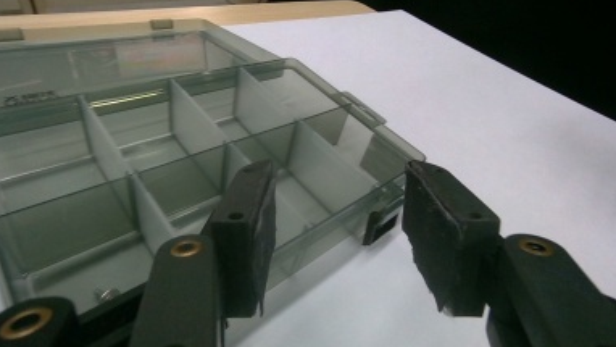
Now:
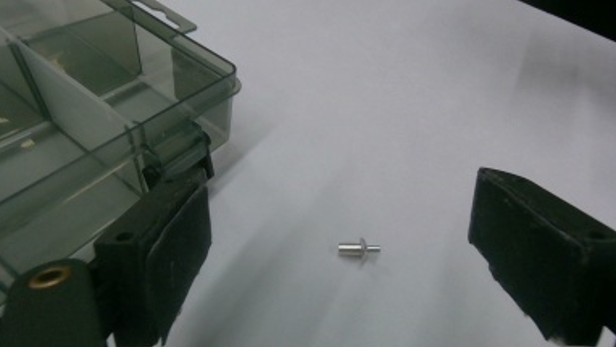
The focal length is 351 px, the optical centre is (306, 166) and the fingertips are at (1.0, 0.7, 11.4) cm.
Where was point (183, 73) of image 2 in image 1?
[375, 151]
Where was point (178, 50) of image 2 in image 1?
[377, 136]
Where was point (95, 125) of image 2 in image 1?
[337, 178]
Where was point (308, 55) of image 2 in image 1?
[443, 147]
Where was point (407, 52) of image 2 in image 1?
[520, 155]
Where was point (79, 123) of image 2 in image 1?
[319, 175]
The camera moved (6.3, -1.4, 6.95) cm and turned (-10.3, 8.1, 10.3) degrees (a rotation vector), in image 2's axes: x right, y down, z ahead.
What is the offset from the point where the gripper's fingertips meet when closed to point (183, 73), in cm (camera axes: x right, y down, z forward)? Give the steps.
Match in image 1: (375, 151)
Lens distortion: small
Corrected for the turn = (375, 151) rotated by (10.3, -8.1, -10.3) degrees = (316, 80)
Shift in x = 316 - 183 = 133 px
Pixels from centre = 316 - 306 = 10 px
Depth = (focal length · move right - pixels from centre · move ahead) / shift = (351 · 6.3 - 10 · 6.95) / 133 = (2211.3 - 69.5) / 133 = 2141.8 / 133 = 16.1 cm
Right of the camera = (x - centre x) · depth / focal length = (183 - 306) · 16.1 / 351 = -5.6 cm
Down from the camera = (y - centre y) · depth / focal length = (73 - 166) · 16.1 / 351 = -4.3 cm
From the fingertips = (right, down, depth) - fingertips = (-5.6, -4.3, 16.1) - (1.0, 0.7, 11.4) = (-6.6, -5.0, 4.7) cm
Between the fingers? no
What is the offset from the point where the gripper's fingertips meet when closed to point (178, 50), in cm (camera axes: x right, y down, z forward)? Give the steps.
Match in image 1: (377, 136)
Lens distortion: small
Corrected for the turn = (377, 136) rotated by (10.3, -8.1, -10.3) degrees = (316, 64)
Shift in x = 316 - 178 = 138 px
Pixels from centre = 316 - 306 = 10 px
Depth = (focal length · move right - pixels from centre · move ahead) / shift = (351 · 6.3 - 10 · 6.95) / 138 = (2211.3 - 69.5) / 138 = 2141.8 / 138 = 15.5 cm
Right of the camera = (x - centre x) · depth / focal length = (178 - 306) · 15.5 / 351 = -5.7 cm
Down from the camera = (y - centre y) · depth / focal length = (50 - 166) · 15.5 / 351 = -5.1 cm
From the fingertips = (right, down, depth) - fingertips = (-5.7, -5.1, 15.5) - (1.0, 0.7, 11.4) = (-6.7, -5.8, 4.1) cm
Between the fingers? no
